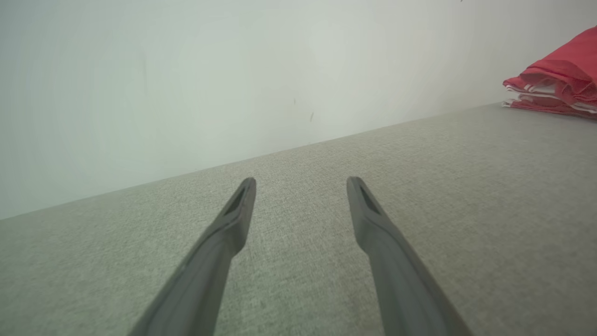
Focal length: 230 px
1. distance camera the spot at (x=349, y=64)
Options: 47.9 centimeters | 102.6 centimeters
47.9 centimeters
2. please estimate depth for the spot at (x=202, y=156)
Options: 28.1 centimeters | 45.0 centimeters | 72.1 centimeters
45.0 centimeters
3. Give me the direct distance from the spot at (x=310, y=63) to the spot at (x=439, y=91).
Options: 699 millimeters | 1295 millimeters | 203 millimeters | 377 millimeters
377 millimeters
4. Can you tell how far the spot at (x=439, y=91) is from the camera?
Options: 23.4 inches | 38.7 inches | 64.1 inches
23.4 inches
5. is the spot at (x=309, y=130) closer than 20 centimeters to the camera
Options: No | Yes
No
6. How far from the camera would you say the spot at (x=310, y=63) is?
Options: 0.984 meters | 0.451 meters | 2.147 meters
0.451 meters
